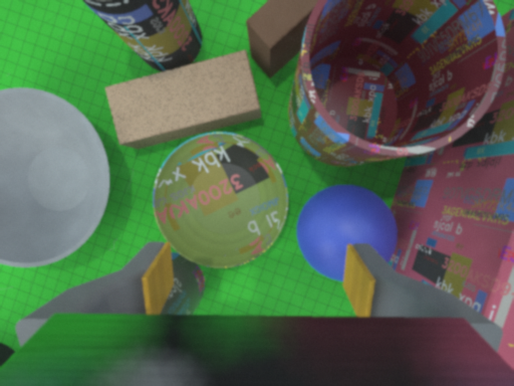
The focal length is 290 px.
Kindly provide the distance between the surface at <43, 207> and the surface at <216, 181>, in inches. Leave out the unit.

5.8

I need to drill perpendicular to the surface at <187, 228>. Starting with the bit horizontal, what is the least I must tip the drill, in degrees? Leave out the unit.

48

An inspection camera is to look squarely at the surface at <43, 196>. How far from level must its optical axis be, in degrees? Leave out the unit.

90

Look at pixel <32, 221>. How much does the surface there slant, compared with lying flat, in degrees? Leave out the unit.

44

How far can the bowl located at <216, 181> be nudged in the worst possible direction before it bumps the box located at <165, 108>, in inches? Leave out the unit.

0.3

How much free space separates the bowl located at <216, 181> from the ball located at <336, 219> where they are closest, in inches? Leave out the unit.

0.4

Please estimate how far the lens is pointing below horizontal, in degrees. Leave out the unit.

87

